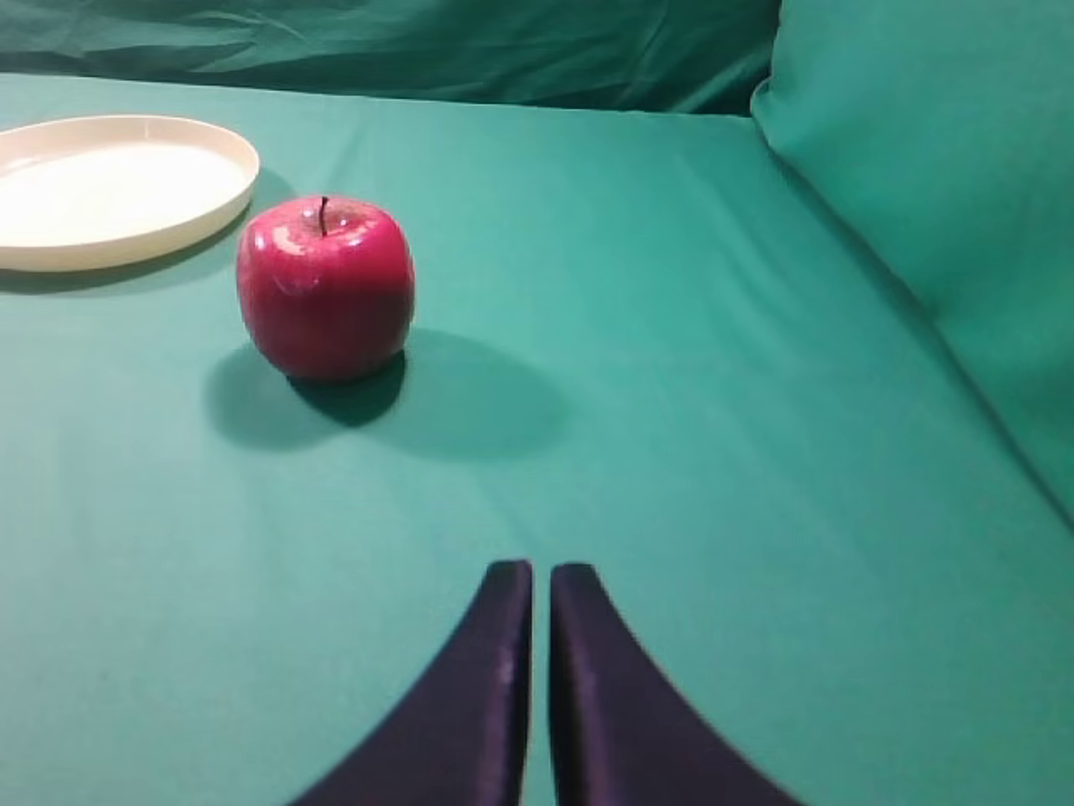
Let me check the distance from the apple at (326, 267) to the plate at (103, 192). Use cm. Somewhere around 26.0 cm.
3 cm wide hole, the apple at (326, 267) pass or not No
